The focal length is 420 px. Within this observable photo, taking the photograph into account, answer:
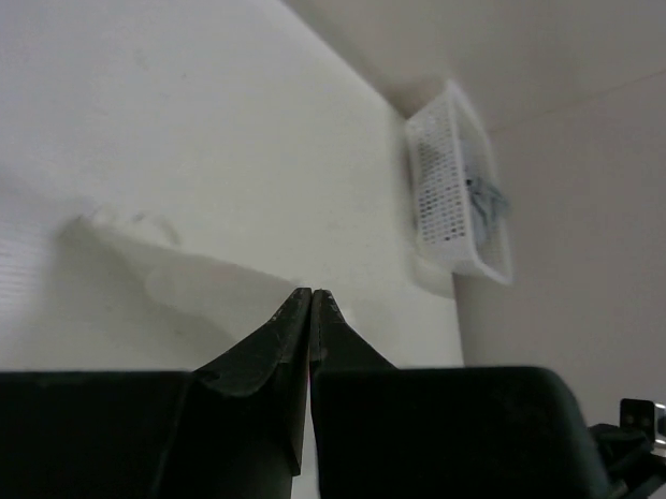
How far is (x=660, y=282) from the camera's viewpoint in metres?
0.695

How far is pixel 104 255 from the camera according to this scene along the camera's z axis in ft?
0.951

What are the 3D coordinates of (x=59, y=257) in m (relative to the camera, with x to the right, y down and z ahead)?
(-0.177, 0.005, 0.265)

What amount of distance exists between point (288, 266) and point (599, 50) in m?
0.636

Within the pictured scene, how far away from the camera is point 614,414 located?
0.694m

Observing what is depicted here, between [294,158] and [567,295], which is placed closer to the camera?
[294,158]

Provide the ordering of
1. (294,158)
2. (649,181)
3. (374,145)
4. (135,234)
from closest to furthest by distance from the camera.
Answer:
(135,234) < (294,158) < (374,145) < (649,181)

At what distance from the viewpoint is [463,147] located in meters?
0.877

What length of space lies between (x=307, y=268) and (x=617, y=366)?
1.920ft

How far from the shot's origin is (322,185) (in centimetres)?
53.4

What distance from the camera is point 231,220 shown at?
0.395 metres

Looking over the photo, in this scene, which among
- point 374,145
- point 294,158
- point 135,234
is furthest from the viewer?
point 374,145

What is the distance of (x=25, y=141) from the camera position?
0.263m

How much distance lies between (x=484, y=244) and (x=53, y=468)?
2.972ft

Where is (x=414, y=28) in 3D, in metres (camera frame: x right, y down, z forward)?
(0.121, -0.332, 0.629)

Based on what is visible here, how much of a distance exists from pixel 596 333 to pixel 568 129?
1.296ft

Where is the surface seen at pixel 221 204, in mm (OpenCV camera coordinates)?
(-104, -42, 389)

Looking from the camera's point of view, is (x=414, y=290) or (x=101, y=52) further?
(x=414, y=290)

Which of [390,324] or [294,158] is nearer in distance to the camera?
[294,158]

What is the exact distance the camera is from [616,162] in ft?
2.521

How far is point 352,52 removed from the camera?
0.665 meters

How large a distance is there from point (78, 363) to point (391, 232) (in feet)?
1.603

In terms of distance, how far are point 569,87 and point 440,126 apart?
0.877 ft
